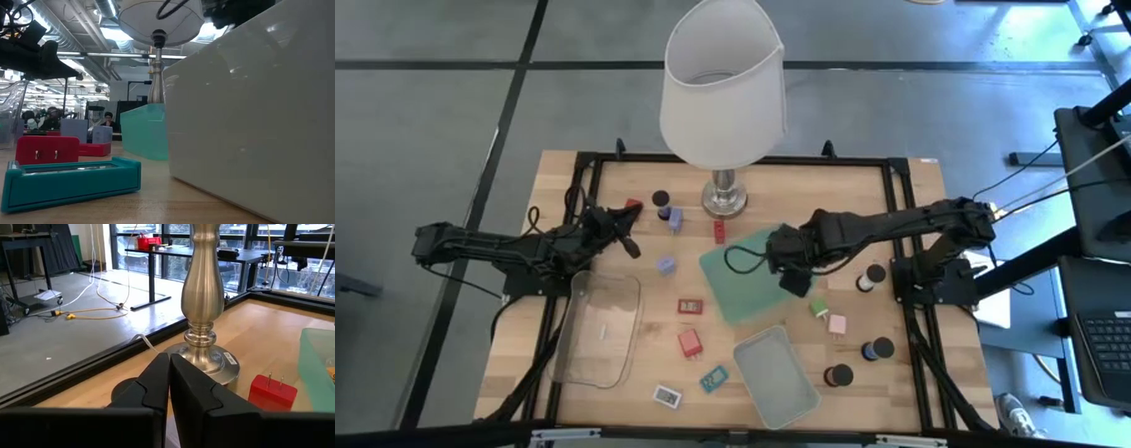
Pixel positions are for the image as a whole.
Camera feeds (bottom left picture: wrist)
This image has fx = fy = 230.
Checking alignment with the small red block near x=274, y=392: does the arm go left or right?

Right for the small red block near x=274, y=392.

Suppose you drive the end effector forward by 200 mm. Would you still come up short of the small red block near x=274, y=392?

no

